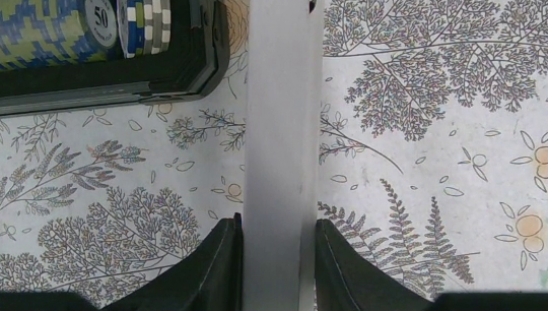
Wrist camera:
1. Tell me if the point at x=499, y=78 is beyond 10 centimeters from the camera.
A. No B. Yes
B
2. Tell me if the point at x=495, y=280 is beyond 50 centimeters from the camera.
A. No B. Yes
A
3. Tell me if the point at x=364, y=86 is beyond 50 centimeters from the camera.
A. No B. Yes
A
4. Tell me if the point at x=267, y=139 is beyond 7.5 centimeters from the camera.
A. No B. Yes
B
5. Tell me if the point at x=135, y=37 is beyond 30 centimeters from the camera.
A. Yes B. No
B
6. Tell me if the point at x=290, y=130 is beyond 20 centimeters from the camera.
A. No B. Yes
A
